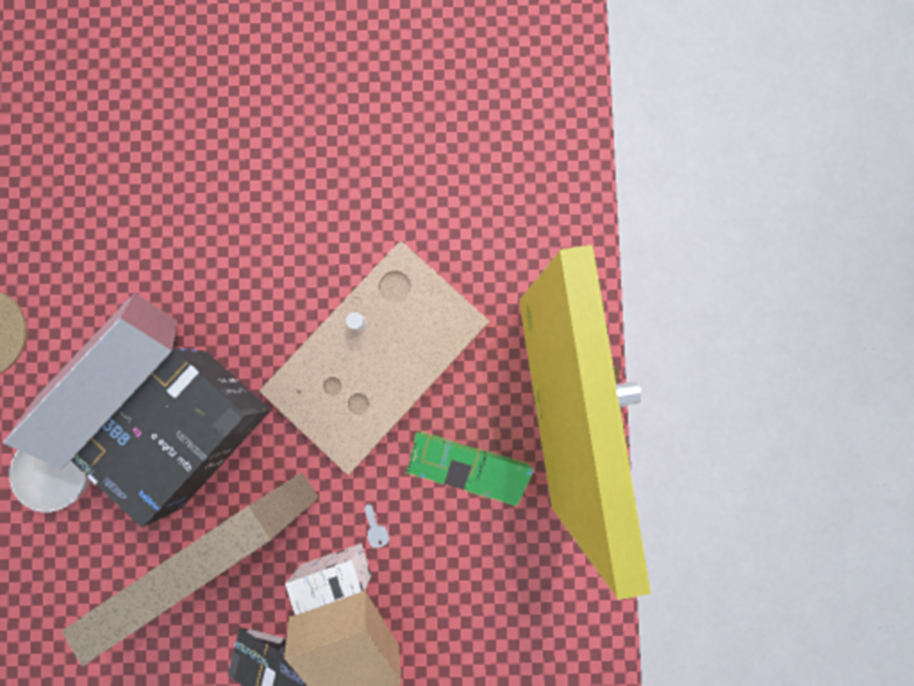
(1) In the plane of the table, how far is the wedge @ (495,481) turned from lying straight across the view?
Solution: about 16 degrees
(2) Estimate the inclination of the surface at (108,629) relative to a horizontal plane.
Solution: about 0 degrees
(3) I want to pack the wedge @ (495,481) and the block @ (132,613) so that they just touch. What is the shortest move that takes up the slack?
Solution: about 90 mm
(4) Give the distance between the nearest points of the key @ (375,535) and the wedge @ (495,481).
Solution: about 47 mm
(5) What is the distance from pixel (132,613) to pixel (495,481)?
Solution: about 307 mm
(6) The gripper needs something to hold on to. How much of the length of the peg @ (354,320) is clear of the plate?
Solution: about 27 mm
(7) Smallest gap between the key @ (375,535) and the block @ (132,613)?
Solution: about 48 mm
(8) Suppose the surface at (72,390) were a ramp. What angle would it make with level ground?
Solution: about 33 degrees
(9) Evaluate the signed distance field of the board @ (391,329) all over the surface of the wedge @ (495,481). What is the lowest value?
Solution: about 22 mm
